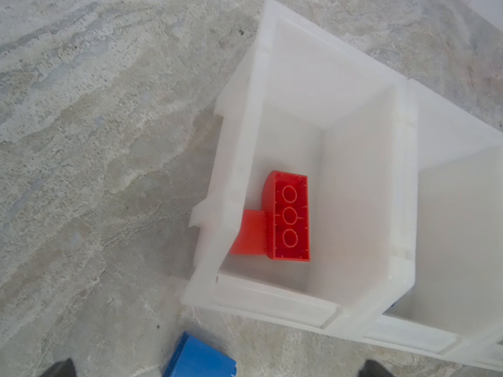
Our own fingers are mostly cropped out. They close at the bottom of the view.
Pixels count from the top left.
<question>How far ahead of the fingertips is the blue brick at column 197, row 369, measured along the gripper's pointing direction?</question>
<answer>6.1 centimetres</answer>
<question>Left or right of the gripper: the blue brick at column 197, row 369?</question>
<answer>left</answer>
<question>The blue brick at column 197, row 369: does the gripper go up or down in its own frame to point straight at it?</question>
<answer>down</answer>
